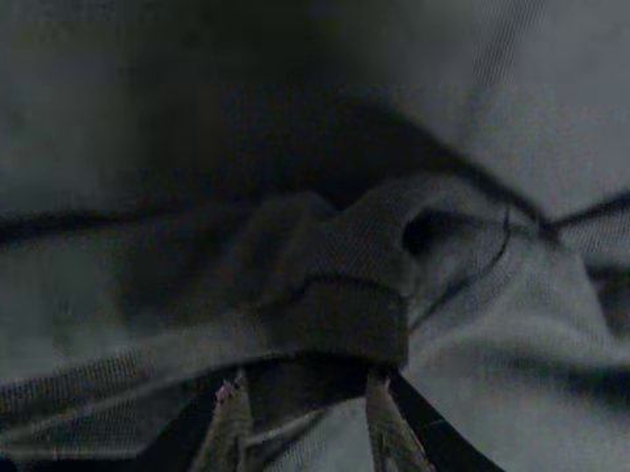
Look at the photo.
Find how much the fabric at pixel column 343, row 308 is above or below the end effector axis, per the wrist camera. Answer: It's 0.010m up.
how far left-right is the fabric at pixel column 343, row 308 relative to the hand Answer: Estimate: 0.010m right.
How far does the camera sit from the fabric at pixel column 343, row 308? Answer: The depth is 0.105m.
